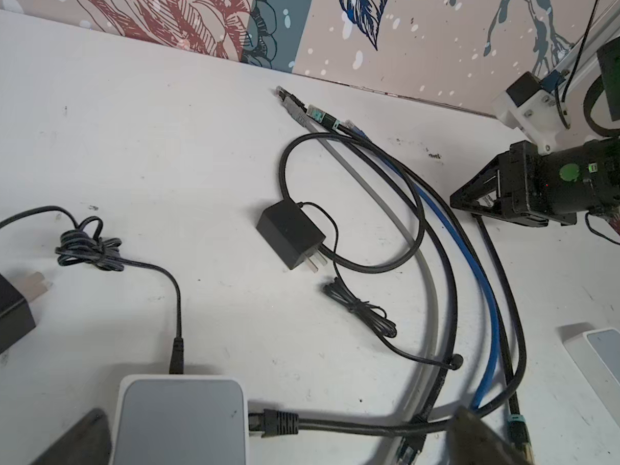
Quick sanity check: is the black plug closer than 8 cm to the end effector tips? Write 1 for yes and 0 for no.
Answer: 0
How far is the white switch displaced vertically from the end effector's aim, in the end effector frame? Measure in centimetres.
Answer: 8.6 cm down.
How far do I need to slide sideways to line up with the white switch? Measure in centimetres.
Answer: 4.6 cm to the left.
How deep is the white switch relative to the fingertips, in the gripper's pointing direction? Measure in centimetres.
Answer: Roughly 4.5 cm.
